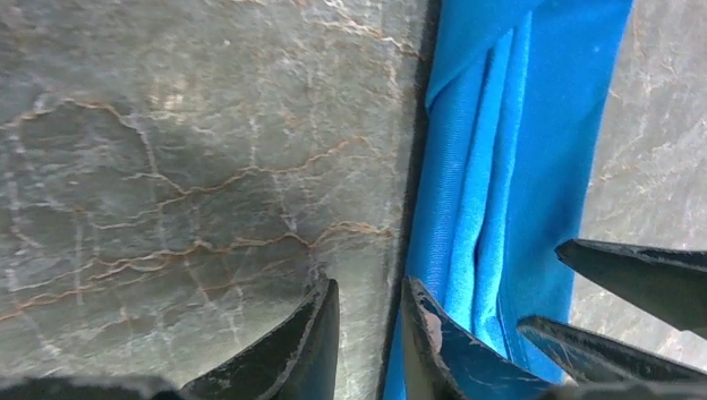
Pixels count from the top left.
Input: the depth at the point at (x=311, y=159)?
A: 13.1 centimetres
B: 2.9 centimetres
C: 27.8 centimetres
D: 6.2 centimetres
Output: A
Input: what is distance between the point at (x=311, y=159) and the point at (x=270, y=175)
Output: 1.2 centimetres
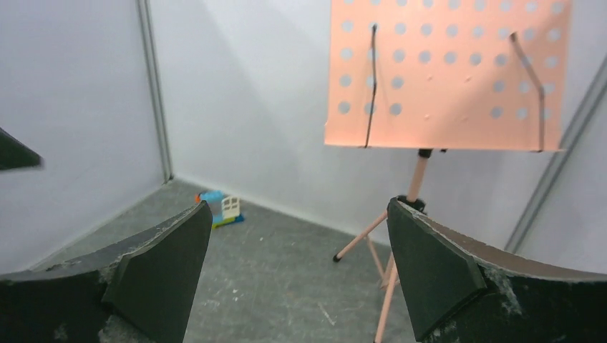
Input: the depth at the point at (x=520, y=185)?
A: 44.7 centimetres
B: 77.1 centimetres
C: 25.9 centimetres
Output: B
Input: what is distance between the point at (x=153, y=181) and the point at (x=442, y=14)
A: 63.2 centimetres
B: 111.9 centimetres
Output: B
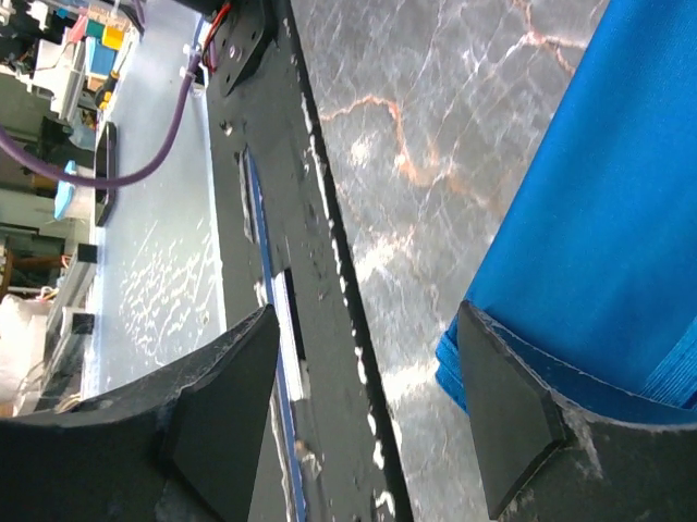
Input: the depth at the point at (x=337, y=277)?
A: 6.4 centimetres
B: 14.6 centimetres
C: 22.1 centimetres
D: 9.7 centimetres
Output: C
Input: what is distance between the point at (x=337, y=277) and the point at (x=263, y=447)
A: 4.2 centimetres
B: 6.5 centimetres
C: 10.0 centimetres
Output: C
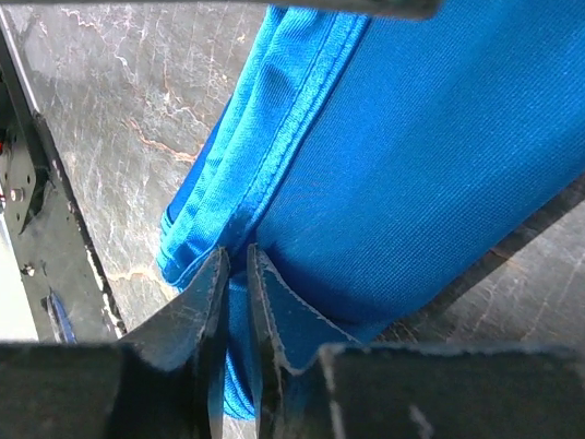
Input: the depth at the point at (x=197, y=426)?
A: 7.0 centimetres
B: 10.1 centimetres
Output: A
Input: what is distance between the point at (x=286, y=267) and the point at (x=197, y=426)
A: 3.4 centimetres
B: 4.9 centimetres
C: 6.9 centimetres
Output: C
